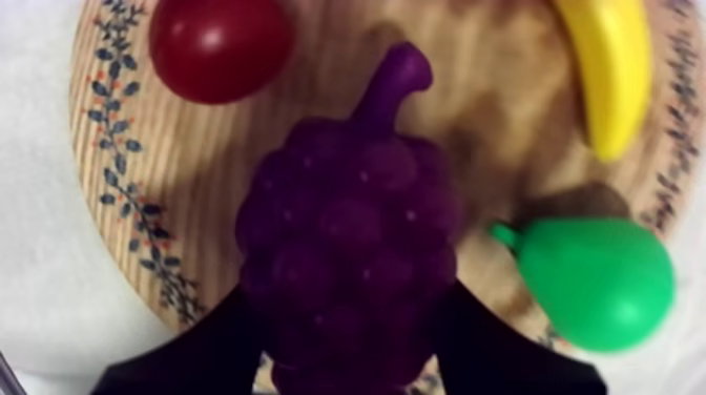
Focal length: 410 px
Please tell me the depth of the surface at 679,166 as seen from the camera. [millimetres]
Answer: 149
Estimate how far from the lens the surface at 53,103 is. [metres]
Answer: 0.140
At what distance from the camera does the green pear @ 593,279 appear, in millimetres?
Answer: 125
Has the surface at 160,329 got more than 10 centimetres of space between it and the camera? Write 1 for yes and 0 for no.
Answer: 1
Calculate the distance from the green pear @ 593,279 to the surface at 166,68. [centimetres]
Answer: 15.6
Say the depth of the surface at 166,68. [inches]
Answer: 4.3
